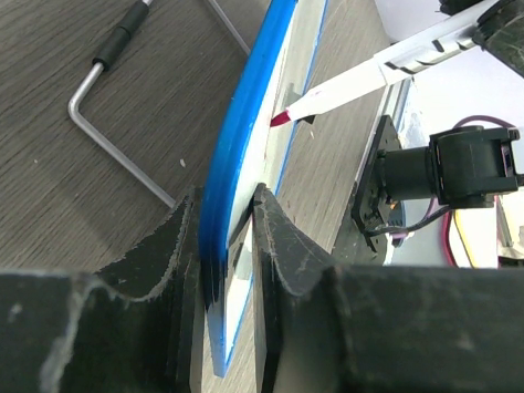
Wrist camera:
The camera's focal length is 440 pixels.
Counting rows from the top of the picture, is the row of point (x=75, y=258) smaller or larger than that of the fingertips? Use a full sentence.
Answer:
The row number is larger for point (x=75, y=258).
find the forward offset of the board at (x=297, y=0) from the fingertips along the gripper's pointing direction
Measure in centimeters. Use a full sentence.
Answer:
For the fingertips to be even with the board at (x=297, y=0), the arm must advance 2.3 centimeters.
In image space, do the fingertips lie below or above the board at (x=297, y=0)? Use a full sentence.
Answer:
In the photo, the fingertips are below the board at (x=297, y=0).
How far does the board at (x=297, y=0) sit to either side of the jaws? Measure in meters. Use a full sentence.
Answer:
The horizontal offset in the image from the tool tip to the board at (x=297, y=0) is 0.020 meters to the right.
